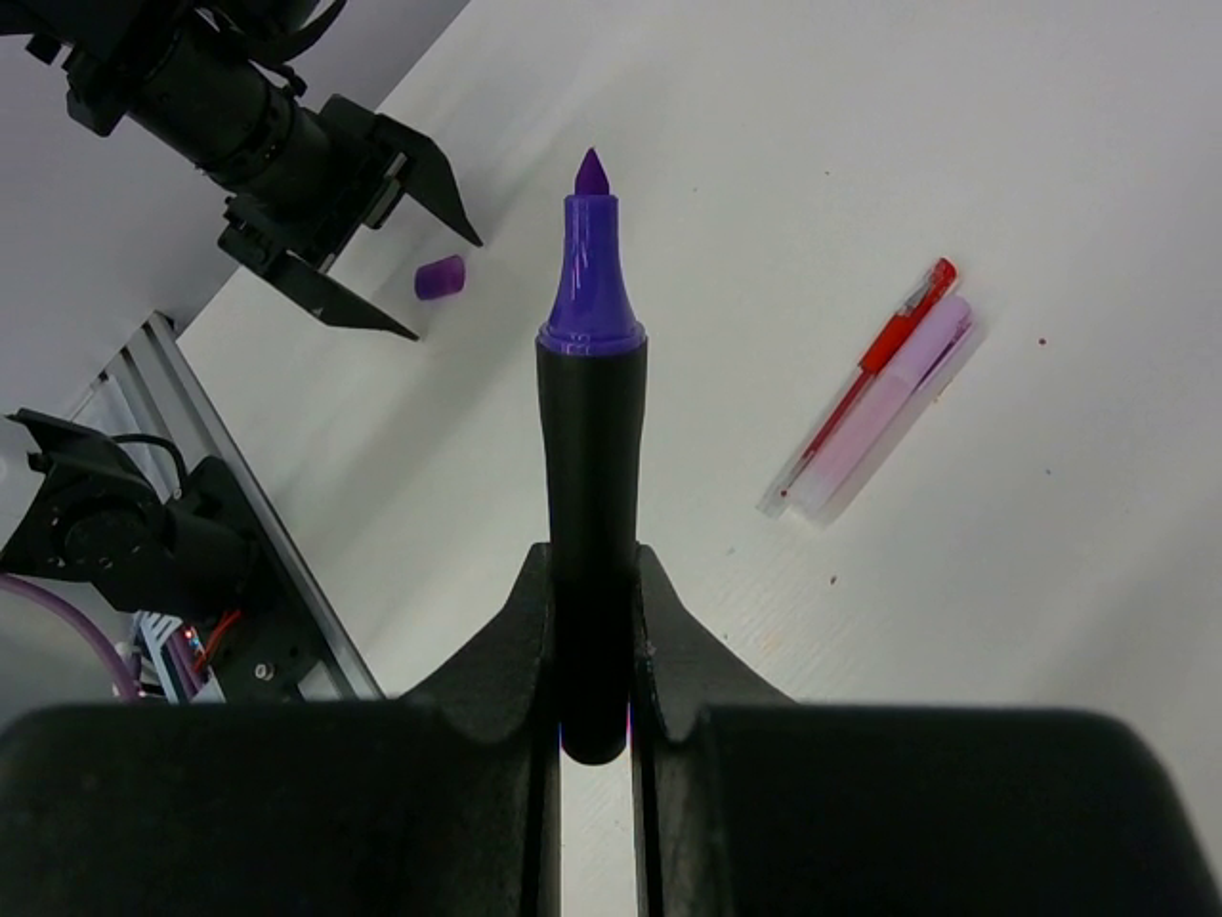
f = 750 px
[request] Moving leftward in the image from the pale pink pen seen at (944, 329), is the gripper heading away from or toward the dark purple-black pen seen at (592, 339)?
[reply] toward
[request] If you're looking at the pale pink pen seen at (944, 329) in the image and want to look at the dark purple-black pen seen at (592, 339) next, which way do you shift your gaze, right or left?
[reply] left
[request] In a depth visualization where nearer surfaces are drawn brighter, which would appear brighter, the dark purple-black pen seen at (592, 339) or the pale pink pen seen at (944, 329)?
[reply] the dark purple-black pen
